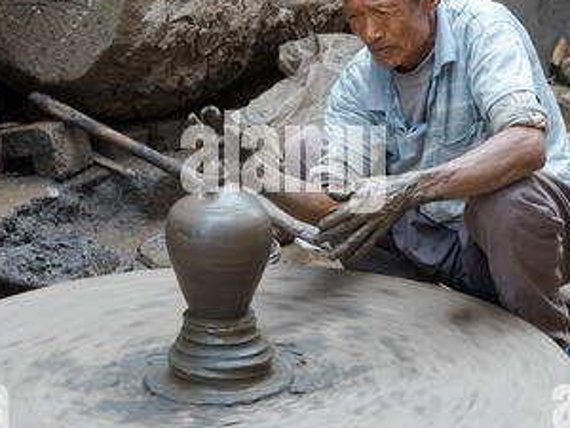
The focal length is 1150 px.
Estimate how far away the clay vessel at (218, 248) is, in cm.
248.8
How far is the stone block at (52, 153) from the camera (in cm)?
457.4
